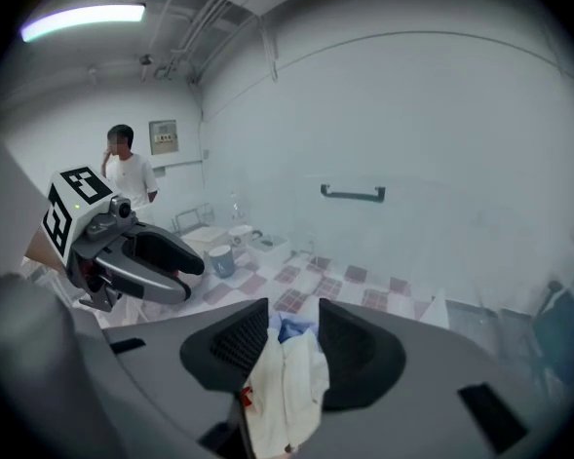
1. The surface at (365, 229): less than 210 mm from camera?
No
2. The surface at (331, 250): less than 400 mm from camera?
No
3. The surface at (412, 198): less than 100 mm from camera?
No
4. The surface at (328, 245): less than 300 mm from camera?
No
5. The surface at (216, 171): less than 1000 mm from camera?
No
